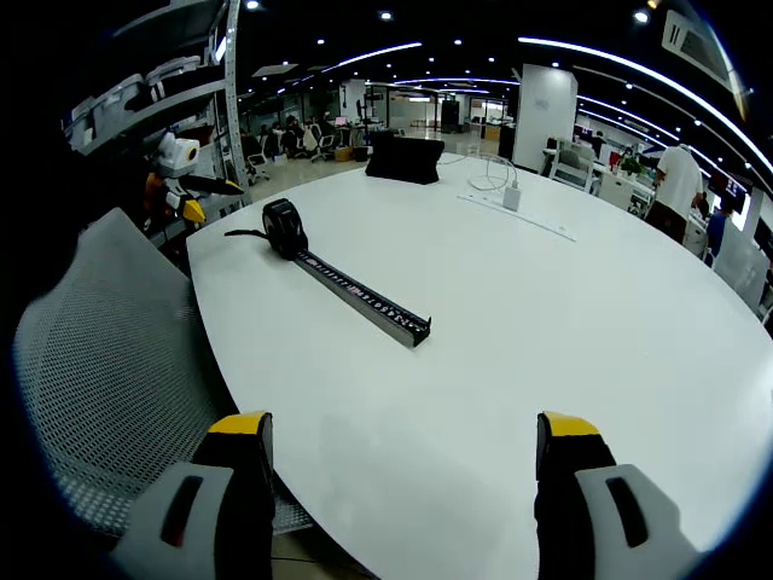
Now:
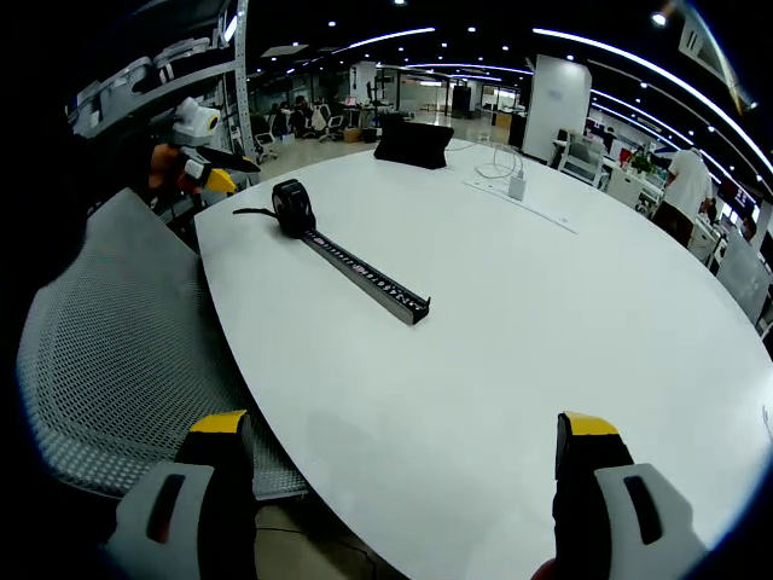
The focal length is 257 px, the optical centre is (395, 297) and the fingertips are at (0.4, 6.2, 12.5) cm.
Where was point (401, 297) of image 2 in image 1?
[400, 319]
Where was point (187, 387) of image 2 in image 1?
[180, 417]
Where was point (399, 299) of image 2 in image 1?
[397, 320]
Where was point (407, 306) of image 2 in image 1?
[407, 328]
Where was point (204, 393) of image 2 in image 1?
[197, 422]
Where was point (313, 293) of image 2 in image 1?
[307, 316]
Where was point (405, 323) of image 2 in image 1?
[405, 346]
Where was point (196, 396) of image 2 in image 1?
[188, 427]
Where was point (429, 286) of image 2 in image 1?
[428, 306]
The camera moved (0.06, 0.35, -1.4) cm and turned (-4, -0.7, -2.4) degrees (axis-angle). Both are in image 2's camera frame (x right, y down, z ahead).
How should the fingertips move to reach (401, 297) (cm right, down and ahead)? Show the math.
In image 1: (400, 319)
Lens distortion: small
Without the rotation = (400, 319) rotated by (4, 0.7, 2.4) degrees = (403, 301)
Parallax in y = 301 - 297 = 4 px, too small to triangulate
Estimated depth ≈ 26.9 cm
Right of the camera = (x - centre x) · depth / focal length = (401 - 395) · 26.9 / 257 = 0.6 cm
Down from the camera = (y - centre y) · depth / focal length = (297 - 297) · 26.9 / 257 = 0.0 cm
Offset = (right, down, depth) - fingertips = (0.6, 0.0, 26.9) - (0.4, 6.2, 12.5) = (0.2, -6.2, 14.4) cm
Would closing now pinch that exact spot? no
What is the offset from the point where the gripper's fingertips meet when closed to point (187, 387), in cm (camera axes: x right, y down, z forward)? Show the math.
In image 1: (180, 417)
Lens distortion: too large to triangulate
Estimated depth ≈ 16.9 cm
Right of the camera ≈ -19.3 cm
Down from the camera ≈ 8.4 cm
Offset = (right, down, depth) - fingertips = (-19.3, 8.4, 16.9) - (0.4, 6.2, 12.5) = (-19.7, 2.2, 4.4) cm
Would closing now pinch that exact spot? no
